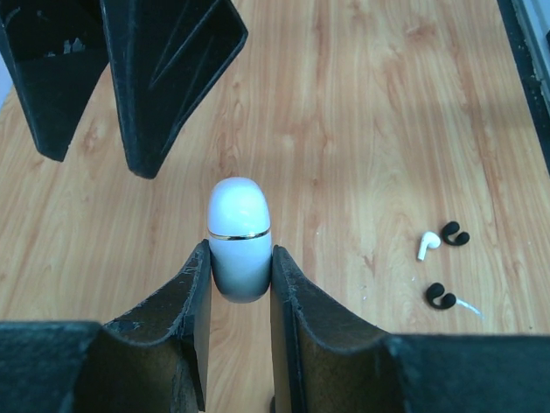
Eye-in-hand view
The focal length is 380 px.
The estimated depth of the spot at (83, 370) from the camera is 0.03 m.
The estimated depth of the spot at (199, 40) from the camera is 0.16 m.
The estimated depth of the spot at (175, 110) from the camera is 0.16 m.
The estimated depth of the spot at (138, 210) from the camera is 0.43 m.
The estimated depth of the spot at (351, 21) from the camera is 0.57 m.
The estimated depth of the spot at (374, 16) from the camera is 0.57 m.
